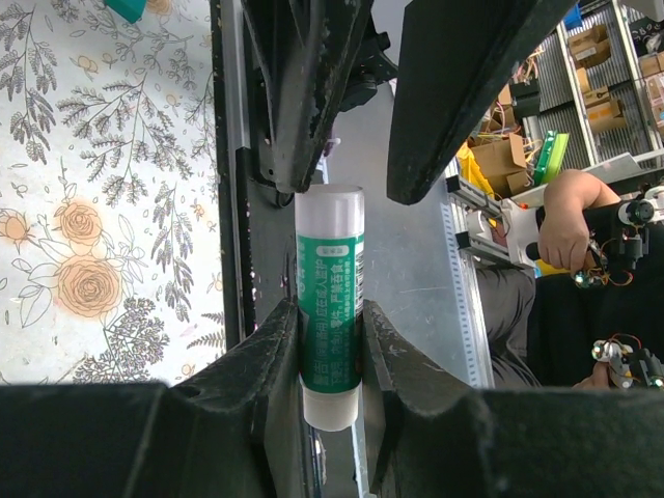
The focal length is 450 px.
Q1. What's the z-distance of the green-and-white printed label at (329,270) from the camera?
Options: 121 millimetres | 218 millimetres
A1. 121 millimetres

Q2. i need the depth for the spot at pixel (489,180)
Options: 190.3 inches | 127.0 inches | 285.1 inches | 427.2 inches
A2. 127.0 inches

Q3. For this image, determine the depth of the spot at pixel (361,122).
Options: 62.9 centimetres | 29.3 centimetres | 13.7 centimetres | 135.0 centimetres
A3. 62.9 centimetres

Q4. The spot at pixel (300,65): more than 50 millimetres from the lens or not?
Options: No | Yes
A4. Yes

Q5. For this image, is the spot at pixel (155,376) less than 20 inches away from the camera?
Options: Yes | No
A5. Yes

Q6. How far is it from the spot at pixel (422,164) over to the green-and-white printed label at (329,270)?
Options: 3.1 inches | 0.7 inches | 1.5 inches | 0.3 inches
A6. 1.5 inches

